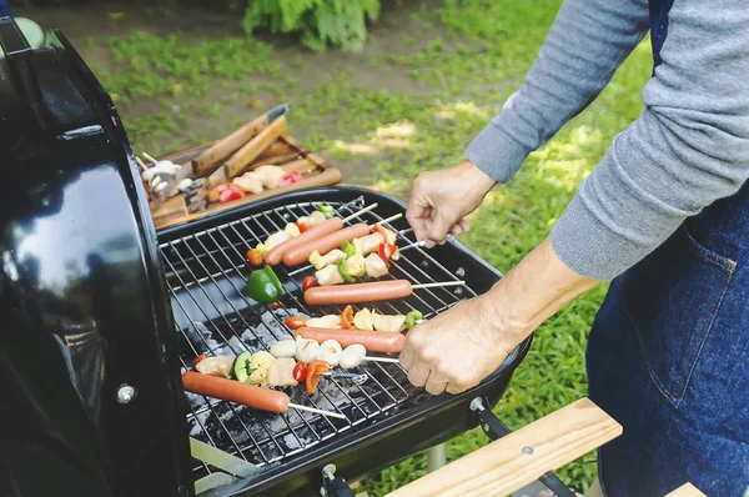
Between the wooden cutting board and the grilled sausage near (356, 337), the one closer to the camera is the grilled sausage.
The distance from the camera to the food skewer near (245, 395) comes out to 103 centimetres.
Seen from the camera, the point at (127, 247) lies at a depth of 77 centimetres.
